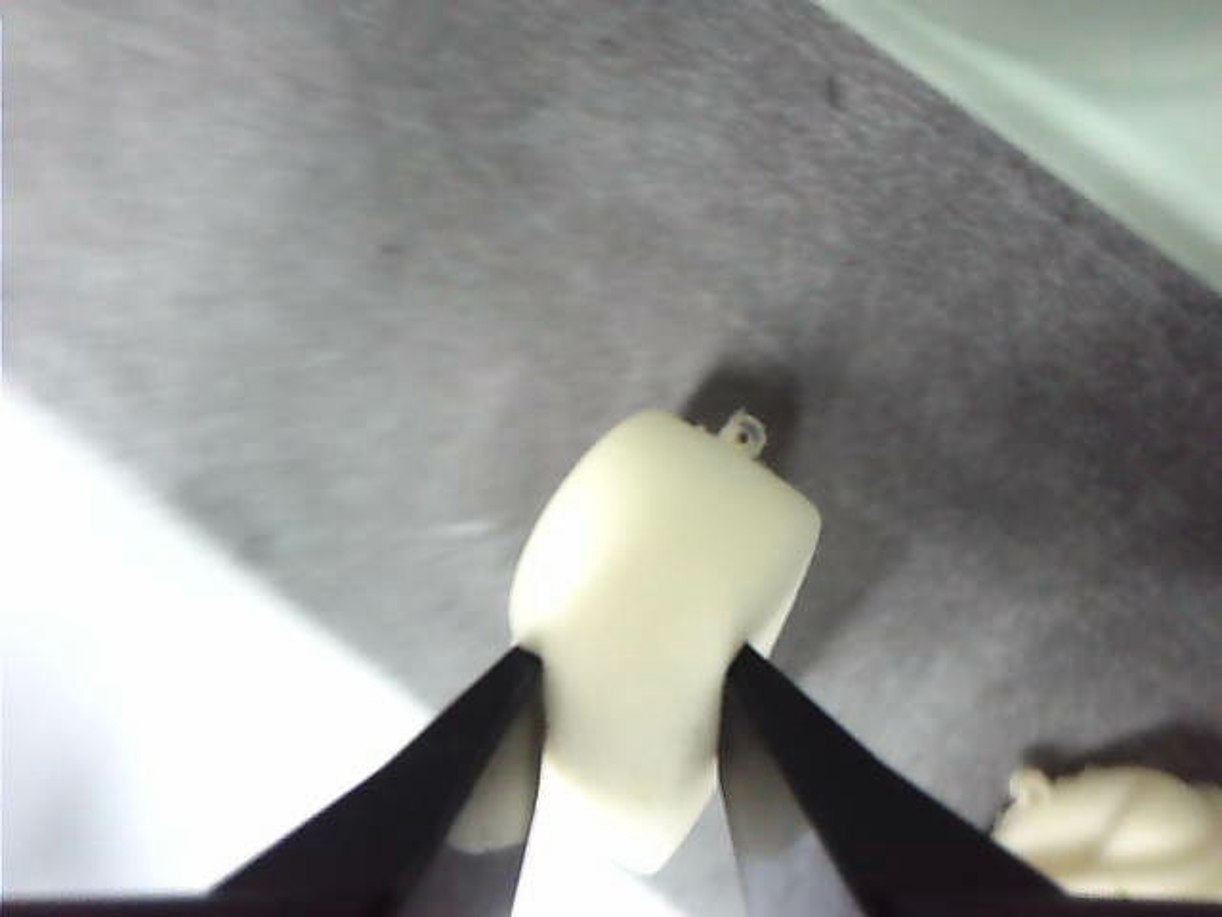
Query: how long the smooth cream block at (669, 553) is?
Result: roughly 0.054 metres
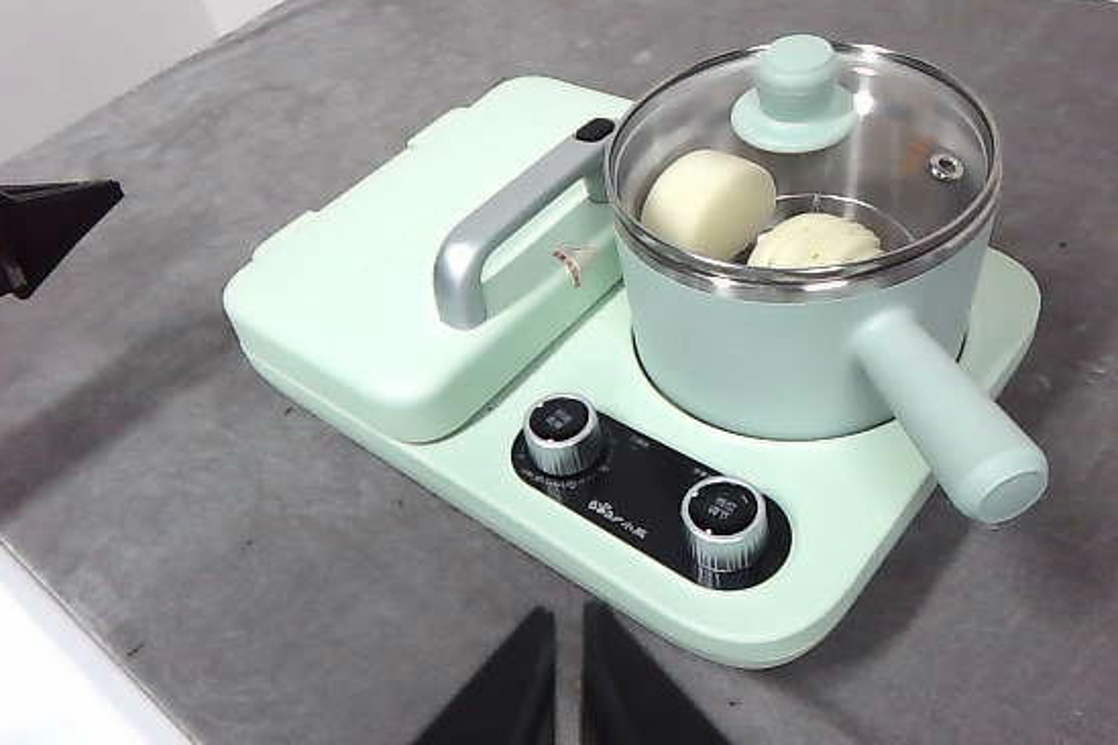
Query: how long the lid at (866, 135) is?
Result: roughly 0.153 metres
